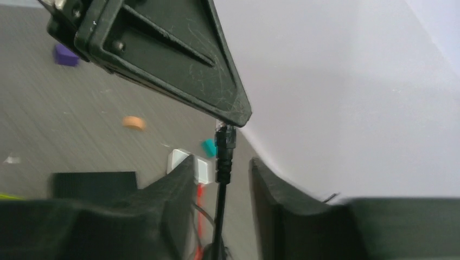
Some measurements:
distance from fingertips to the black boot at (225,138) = 20 millimetres
